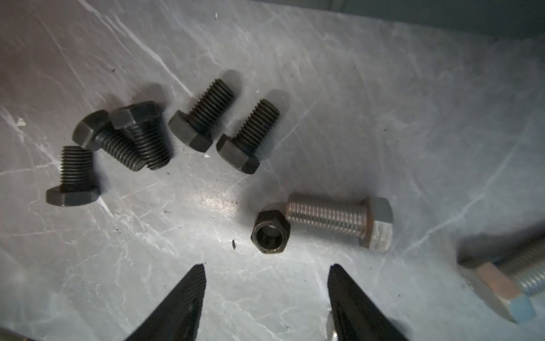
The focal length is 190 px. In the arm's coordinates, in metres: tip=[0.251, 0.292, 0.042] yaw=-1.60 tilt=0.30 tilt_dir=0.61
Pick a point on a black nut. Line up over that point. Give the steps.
Black nut: at (269, 244)
Spot straight below the gripper: (269, 251)
Gap right in the image ≈ -0.001 m
Gap up in the image ≈ 0.002 m
Image right, in the arm's axes = (cos(yaw), sin(yaw)) = (cos(-1.60), sin(-1.60)) = (-0.029, -1.000)
Image up, in the arm's axes = (-sin(yaw), cos(yaw)) = (1.000, -0.029)
Move = gap right · image right + gap up · image up = -0.001 · (-0.029, -1.000) + 0.002 · (1.000, -0.029) = (0.002, 0.001) m
New position = tip + move = (0.251, 0.292) + (0.002, 0.001) = (0.253, 0.293) m
Length of the move = √(0.002² + 0.001²) = 0.002 m
Lined up before moving (within 0.02 m)? 0.002 < 0.02, so yes
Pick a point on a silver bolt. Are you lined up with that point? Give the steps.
Silver bolt: at (366, 220)
Spot straight below the gripper: (269, 251)
Gap right in the image ≈ 0.047 m
Gap up in the image ≈ 0.026 m
Image right, in the arm's axes = (cos(yaw), sin(yaw)) = (cos(-1.60), sin(-1.60)) = (-0.029, -1.000)
Image up, in the arm's axes = (-sin(yaw), cos(yaw)) = (1.000, -0.029)
Move = gap right · image right + gap up · image up = 0.047 · (-0.029, -1.000) + 0.026 · (1.000, -0.029) = (0.025, -0.048) m
New position = tip + move = (0.251, 0.292) + (0.025, -0.048) = (0.276, 0.244) m
Length of the move = √(0.025² + (-0.048)²) = 0.054 m
Lined up (within 0.02 m)? 0.054 ≥ 0.02, so no
